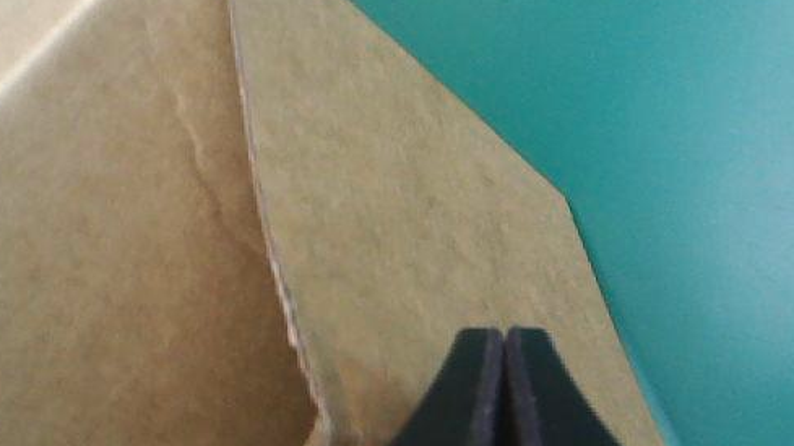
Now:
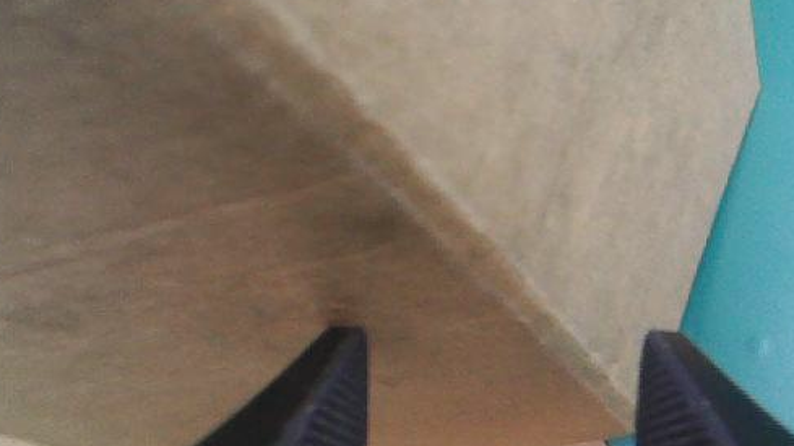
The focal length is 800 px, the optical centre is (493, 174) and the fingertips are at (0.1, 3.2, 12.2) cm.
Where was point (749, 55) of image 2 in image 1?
[546, 187]
